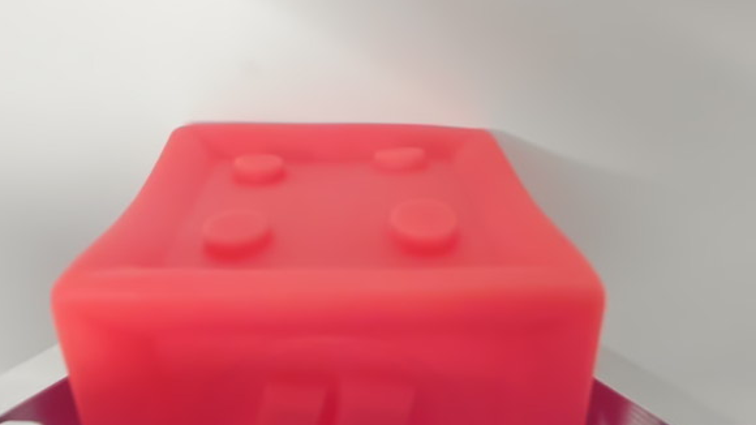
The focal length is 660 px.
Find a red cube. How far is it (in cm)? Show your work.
Pixel: (296, 278)
Endpoints: (61, 278), (597, 278)
Apparent size = 597 - 61 = 536 px
True size ≈ 5.4 cm
Distance from the camera = focal length · true size / apparent size = 660 · 5.4 / 536 = 6.6 cm
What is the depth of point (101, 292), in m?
0.065
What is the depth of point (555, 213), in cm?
11.8
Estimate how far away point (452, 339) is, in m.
0.067
